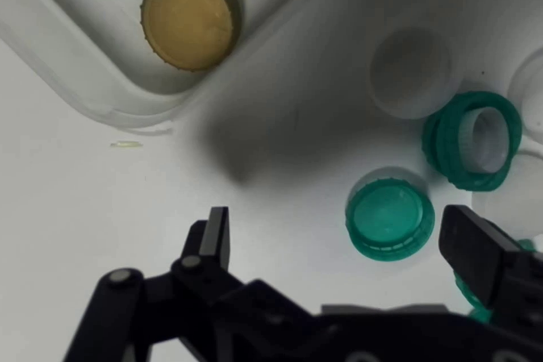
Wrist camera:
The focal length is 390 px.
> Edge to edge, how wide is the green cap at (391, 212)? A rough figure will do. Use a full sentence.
Side to side, the width of the green cap at (391, 212) is about 42 millimetres.
